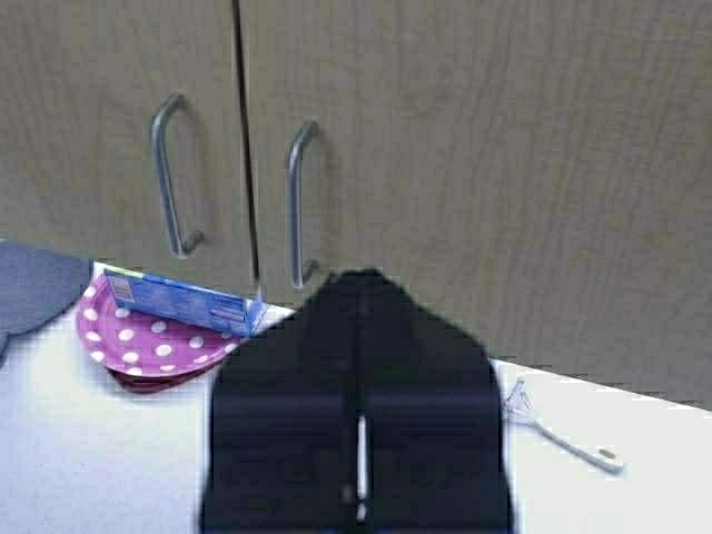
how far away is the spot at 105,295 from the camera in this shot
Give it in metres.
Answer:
0.84 m
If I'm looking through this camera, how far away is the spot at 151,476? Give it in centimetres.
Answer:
69 cm
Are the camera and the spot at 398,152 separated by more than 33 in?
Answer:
nope
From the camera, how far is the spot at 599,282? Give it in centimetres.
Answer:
39 cm
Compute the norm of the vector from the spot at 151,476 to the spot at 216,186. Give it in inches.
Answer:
16 in
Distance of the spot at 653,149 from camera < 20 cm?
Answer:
nope
